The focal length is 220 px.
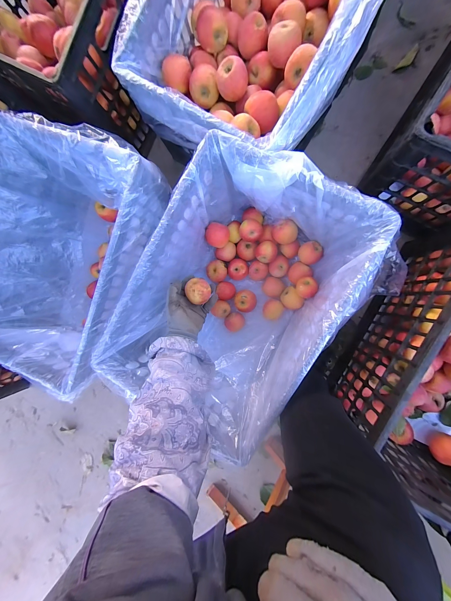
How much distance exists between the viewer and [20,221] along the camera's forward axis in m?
0.520

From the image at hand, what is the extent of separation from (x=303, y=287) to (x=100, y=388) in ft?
2.392

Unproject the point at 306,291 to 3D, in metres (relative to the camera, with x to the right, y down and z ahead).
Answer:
(0.190, -0.022, 0.512)

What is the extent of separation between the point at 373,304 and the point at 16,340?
875 millimetres

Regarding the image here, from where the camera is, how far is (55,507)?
760mm

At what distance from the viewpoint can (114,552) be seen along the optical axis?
0.602 ft

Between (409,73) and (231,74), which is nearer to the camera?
(231,74)

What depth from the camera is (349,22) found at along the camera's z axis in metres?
0.322

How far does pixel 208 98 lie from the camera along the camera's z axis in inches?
18.19

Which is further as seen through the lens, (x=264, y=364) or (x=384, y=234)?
(x=264, y=364)

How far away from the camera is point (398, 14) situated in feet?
1.812

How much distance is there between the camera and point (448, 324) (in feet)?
1.053

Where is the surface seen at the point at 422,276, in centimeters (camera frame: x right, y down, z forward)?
(41.1, -5.0, 45.7)

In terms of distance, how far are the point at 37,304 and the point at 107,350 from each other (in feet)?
1.114

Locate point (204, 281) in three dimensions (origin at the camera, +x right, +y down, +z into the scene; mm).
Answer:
(-46, -41, 480)

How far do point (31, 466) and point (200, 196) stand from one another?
3.660 feet

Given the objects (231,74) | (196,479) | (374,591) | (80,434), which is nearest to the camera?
(374,591)

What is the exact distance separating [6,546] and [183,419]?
3.913 feet

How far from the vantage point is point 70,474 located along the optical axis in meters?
0.760

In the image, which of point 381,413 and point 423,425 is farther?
point 423,425

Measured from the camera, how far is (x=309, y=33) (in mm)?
447

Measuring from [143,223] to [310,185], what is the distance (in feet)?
1.116

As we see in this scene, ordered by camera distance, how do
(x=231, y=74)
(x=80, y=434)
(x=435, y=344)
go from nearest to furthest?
1. (x=435, y=344)
2. (x=231, y=74)
3. (x=80, y=434)
